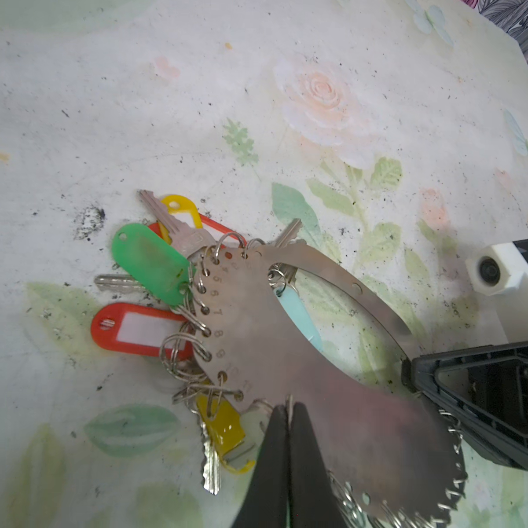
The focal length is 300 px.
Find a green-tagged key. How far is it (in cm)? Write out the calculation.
Pixel: (147, 257)
Endpoints: (117, 232), (181, 286)
Apparent size = sqrt((181 - 117)^2 + (286 - 232)^2) = 84 px
Actual size: about 4.1 cm
Distance = focal length * actual size / apparent size = 300 * 4.1 / 84 = 14.6 cm
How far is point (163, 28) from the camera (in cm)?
20.9
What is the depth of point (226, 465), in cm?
13.9
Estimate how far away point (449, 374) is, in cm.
21.1
